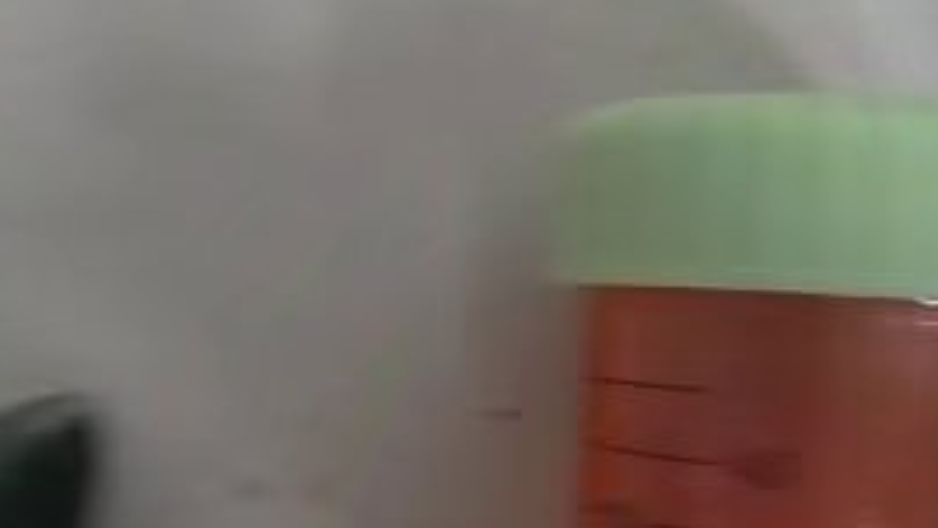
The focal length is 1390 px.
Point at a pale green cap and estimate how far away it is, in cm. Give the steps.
Position in the image: (855, 197)
Endpoints: (812, 292), (822, 96)
Size in the image = √((822 − 812)² + (292 − 96)²) = 196 px
Physical size ≈ 1.2 cm
Distance = focal length × physical size ÷ size in the image = 1390 × 1.2 ÷ 196 = 8.5 cm
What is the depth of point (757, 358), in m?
0.090
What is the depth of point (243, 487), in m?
0.106
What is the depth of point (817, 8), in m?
0.114
